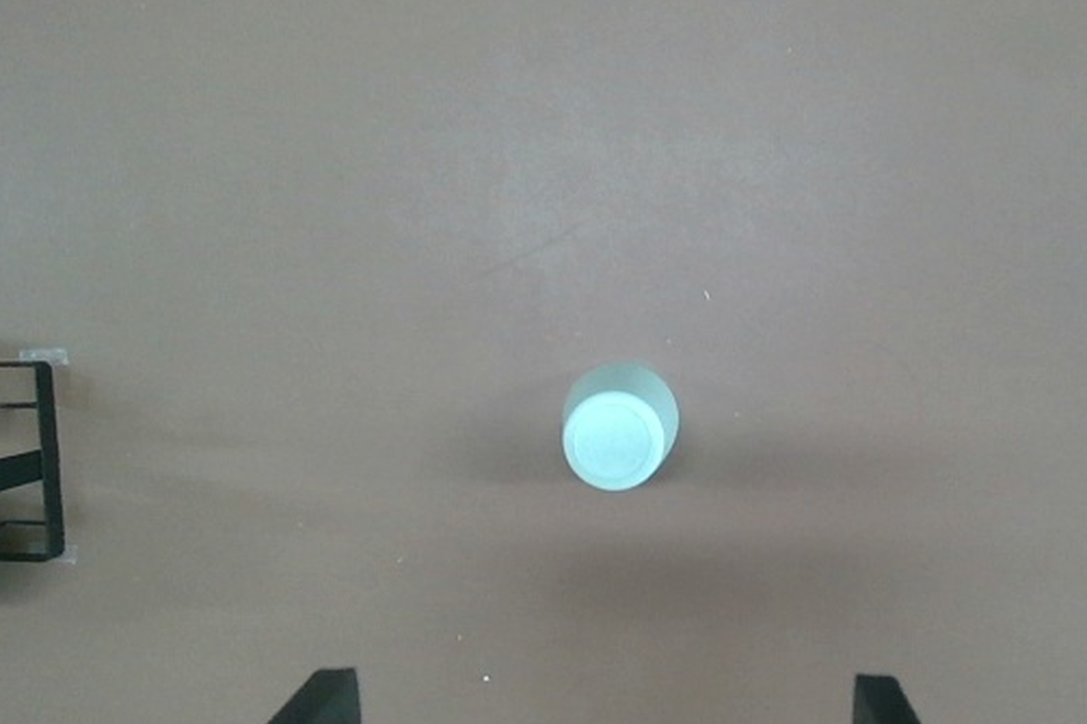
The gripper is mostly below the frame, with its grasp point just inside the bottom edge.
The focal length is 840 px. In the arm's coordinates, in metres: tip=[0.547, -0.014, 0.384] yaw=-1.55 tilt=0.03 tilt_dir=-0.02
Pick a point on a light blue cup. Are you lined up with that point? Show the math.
Light blue cup: pixel (619, 407)
Going straight down, the gripper lands at: (645, 451)
Gap right in the picture ≈ -0.014 m
Gap up in the picture ≈ 0.024 m
Picture right, in the arm's axes = (cos(yaw), sin(yaw)) = (cos(-1.55), sin(-1.55)) = (0.021, -1.000)
Picture up, in the arm's axes = (-sin(yaw), cos(yaw)) = (1.000, 0.021)
Move = gap right · picture right + gap up · picture up = -0.014 · (0.021, -1.000) + 0.024 · (1.000, 0.021) = (0.024, 0.015) m
New position = tip + move = (0.547, -0.014) + (0.024, 0.015) = (0.571, 0.001) m
Length of the move = √(0.024² + 0.015²) = 0.028 m
Lined up (within 0.02 m)? 0.028 ≥ 0.02, so no
